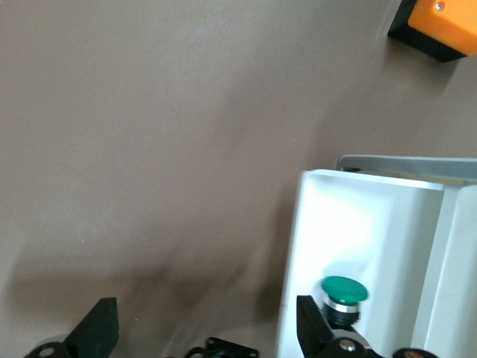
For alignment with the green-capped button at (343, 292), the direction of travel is right.
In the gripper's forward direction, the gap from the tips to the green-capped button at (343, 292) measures 7 cm.
